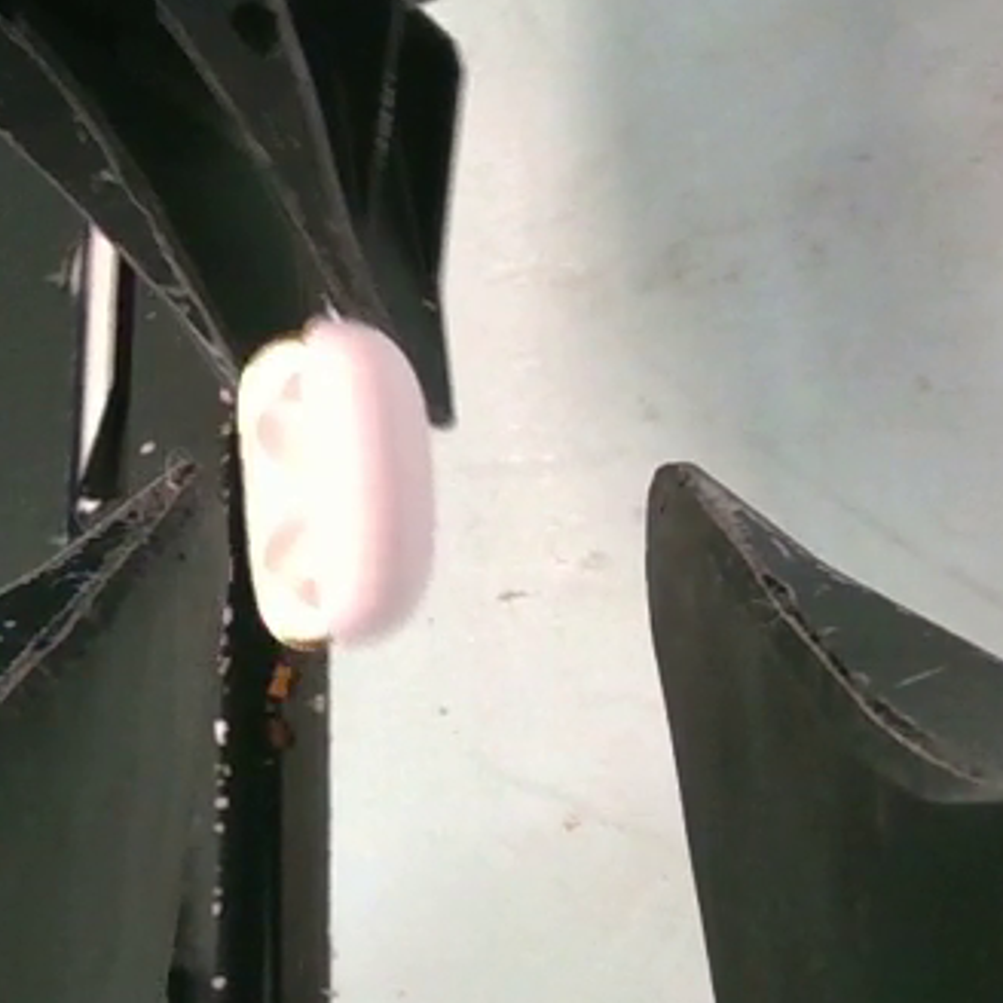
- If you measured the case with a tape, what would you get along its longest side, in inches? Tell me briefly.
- Measured along its longest side, the case is about 2.2 inches.
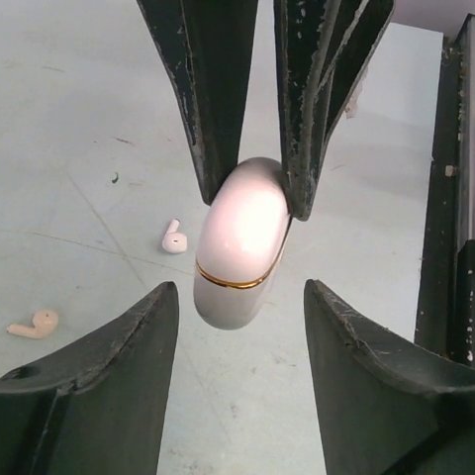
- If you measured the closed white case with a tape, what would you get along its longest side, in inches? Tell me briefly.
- Measured along its longest side, the closed white case is about 2.1 inches.
